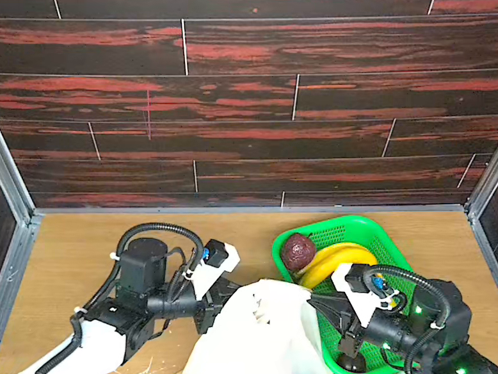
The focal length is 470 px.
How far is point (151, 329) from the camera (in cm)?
67.9
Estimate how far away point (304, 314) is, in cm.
77.8
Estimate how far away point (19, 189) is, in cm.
118.2
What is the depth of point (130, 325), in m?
0.623
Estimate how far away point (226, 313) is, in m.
0.737
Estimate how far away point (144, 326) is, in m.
0.647
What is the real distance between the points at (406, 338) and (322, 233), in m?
0.463
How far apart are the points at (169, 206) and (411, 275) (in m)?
0.856
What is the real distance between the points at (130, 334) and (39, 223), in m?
0.723
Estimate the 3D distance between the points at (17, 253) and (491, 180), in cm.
119.8
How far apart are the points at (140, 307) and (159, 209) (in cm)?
62.1
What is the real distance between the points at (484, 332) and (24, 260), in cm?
106.6
